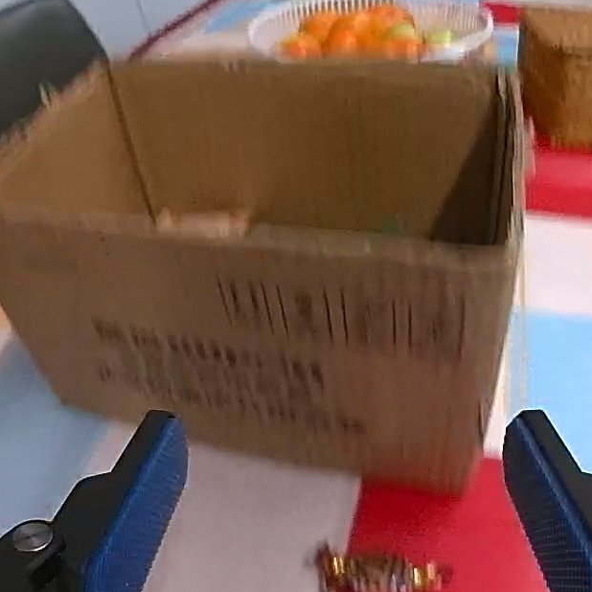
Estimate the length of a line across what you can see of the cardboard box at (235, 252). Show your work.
Actual size: about 19.6 cm
Edge pixels: (201, 439), (271, 62)
Size in pixels = sqrt((271 - 201)^2 + (439 - 62)^2) = 383 px
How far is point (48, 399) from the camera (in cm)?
31.9
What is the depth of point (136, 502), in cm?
9.0
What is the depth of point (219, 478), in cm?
27.7
